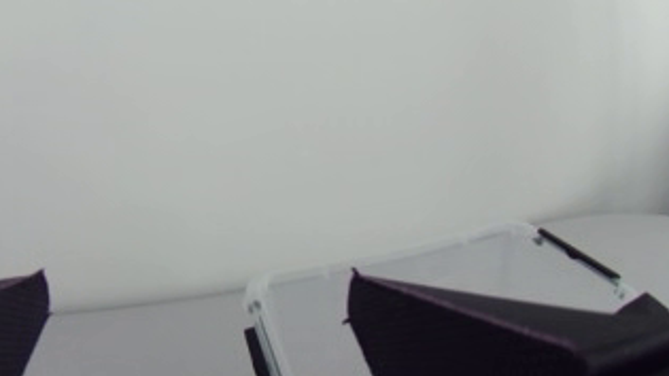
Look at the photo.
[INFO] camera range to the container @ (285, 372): 11.1in
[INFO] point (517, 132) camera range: 31.8in
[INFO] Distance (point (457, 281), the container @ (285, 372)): 8.9in
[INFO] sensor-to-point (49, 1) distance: 19.5in
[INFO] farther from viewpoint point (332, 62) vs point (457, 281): point (332, 62)
